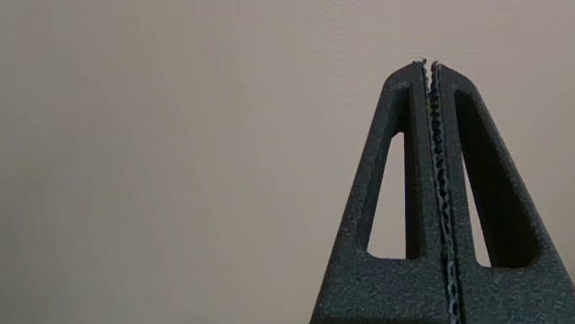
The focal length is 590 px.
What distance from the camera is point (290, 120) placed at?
572 millimetres

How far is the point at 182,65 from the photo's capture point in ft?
1.723

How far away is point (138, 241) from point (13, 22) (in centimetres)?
28.6

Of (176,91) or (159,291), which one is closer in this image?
(176,91)

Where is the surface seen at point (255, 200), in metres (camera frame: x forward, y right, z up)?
(0.652, -0.034, -0.040)

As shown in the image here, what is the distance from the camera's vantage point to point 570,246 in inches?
29.39

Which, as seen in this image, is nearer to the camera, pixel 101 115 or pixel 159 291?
pixel 101 115

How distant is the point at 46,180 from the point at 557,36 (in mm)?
512

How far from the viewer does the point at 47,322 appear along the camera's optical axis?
815 mm

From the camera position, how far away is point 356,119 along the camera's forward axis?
0.570m

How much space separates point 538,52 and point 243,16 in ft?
0.877

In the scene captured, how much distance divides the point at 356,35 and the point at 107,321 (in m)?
0.527

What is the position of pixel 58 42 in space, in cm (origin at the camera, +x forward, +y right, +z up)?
(51.1, -18.7, 10.0)

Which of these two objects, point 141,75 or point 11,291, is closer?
point 141,75

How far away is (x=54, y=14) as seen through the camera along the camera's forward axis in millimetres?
491

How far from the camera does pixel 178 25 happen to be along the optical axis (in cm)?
49.6

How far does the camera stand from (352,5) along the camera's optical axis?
48.1 cm

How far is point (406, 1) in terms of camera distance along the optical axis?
478 millimetres

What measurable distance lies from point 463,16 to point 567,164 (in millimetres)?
242

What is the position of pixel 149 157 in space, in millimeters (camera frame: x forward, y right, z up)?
(605, -134, 6)

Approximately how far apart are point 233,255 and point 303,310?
0.498 ft
